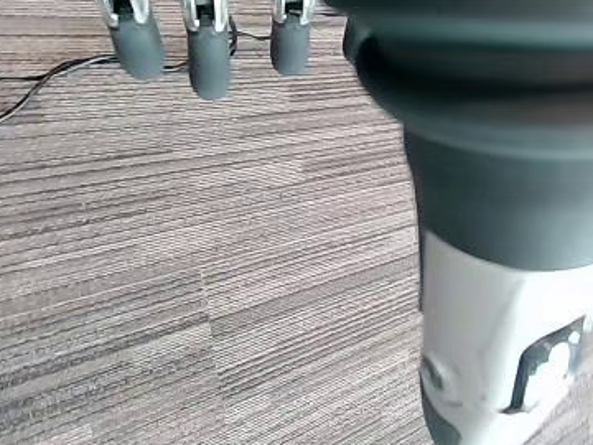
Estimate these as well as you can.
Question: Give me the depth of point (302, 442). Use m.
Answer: about 0.709 meters

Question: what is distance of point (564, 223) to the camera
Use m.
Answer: about 0.067 meters

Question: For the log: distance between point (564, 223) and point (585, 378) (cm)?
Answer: about 115.6 centimeters

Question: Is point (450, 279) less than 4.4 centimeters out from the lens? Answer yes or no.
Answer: no

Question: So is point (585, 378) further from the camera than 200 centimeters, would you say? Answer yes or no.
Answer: no

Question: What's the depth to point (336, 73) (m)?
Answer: about 0.762 meters

